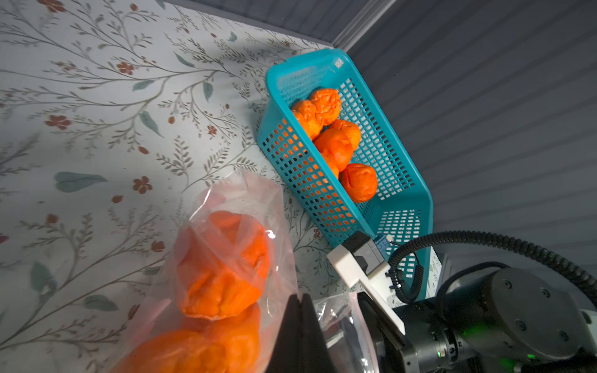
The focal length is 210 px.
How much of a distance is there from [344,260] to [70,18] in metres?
0.367

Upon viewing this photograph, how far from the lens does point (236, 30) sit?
0.381 m

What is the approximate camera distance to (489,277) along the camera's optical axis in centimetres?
17.7

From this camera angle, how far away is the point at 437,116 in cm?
59.1

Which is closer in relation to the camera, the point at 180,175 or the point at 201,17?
the point at 180,175

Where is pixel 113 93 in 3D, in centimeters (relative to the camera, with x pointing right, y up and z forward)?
(-19.7, 9.2, 22.2)

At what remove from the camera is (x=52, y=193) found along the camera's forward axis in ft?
0.563

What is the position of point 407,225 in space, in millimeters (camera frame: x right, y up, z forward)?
(214, -73, 412)

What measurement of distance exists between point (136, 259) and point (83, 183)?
0.255ft

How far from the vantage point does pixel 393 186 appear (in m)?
0.468

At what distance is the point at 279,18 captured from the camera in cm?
49.3

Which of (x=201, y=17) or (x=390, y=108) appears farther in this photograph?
(x=390, y=108)

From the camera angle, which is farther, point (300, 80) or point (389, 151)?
point (389, 151)

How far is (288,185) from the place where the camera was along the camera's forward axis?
333 millimetres

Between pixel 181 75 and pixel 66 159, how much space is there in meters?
0.159

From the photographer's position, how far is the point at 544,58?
446 millimetres

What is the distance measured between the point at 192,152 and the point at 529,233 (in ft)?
2.603
